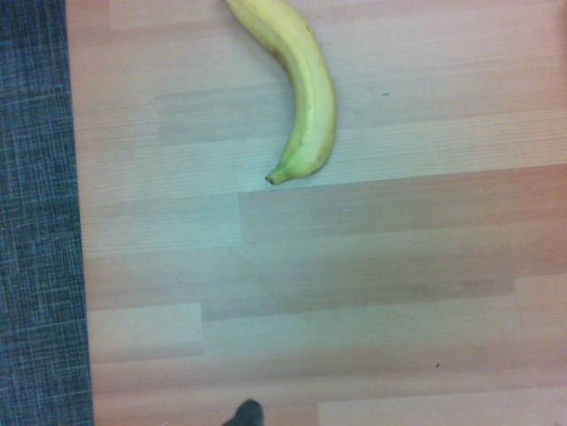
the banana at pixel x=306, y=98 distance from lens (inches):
16
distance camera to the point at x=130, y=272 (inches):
17
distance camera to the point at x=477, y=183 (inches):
17
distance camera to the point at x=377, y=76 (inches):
17
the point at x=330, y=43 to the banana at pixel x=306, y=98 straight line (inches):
3
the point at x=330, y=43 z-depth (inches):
17
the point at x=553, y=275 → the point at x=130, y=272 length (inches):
13
